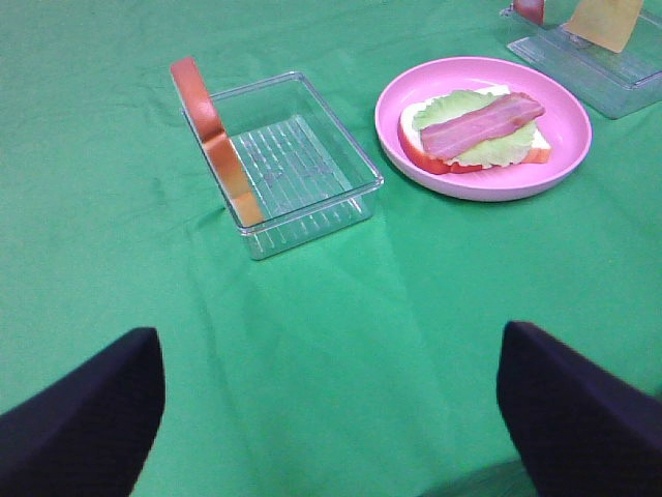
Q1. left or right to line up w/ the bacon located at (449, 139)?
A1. right

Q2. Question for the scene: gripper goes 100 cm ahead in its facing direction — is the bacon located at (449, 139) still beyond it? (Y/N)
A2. N

